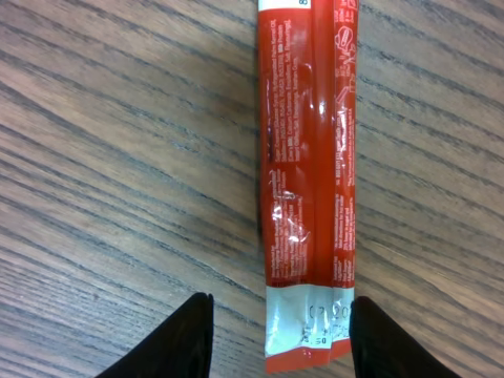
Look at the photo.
How far do I shift left or right to line up with the red stick packet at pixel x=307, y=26?
-> 0.6 centimeters right
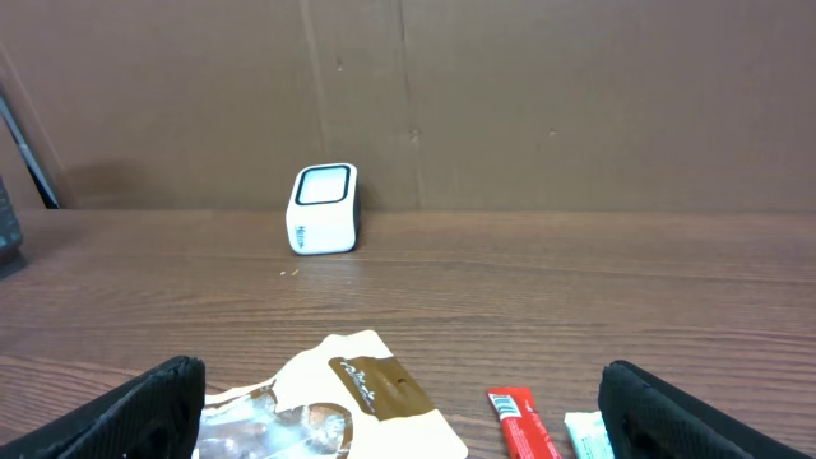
How far do I shift left or right to line up with the white barcode label?
[1] 7.3 centimeters right [2] 7.3 centimeters left
-> [1]
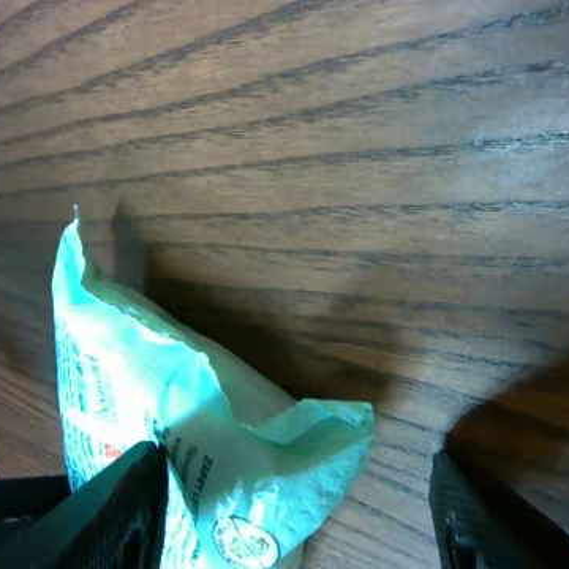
How far do I shift left or right to line up with the packet at pixel x=267, y=452?
-> 0.6 centimeters left
